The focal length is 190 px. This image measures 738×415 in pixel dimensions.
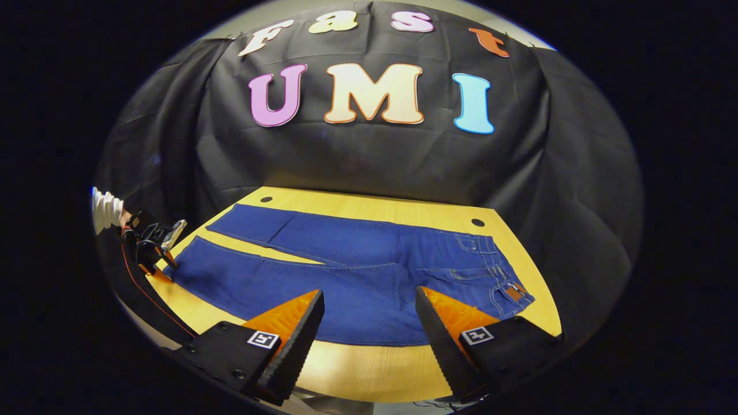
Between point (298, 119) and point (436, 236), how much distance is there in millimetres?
660

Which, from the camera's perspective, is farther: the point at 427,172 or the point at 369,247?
the point at 427,172

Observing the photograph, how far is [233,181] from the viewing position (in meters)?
0.740

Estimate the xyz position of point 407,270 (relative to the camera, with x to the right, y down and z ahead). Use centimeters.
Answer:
(8.3, 14.5, 38.2)

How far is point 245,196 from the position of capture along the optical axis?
2.349 ft

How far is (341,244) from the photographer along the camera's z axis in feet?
1.546

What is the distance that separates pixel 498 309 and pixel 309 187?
2.567 ft

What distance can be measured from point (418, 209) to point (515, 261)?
0.395 metres

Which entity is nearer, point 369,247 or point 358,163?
point 369,247

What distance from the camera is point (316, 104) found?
545 millimetres

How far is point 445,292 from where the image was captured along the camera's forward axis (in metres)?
0.318

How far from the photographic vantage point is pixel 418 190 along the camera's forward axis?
693 millimetres

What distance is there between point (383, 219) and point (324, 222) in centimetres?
18.3

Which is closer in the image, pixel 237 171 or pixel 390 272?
pixel 390 272

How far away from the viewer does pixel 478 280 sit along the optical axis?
0.331 meters

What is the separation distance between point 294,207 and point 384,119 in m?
0.474

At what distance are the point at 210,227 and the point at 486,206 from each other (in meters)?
1.089

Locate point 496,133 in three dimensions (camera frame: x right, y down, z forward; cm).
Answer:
(46.3, -32.7, 51.0)

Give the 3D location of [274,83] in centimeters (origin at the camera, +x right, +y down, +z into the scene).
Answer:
(-37.8, -58.1, 49.4)

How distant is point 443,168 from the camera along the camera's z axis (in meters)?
0.629

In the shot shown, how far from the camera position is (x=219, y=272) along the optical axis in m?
0.325
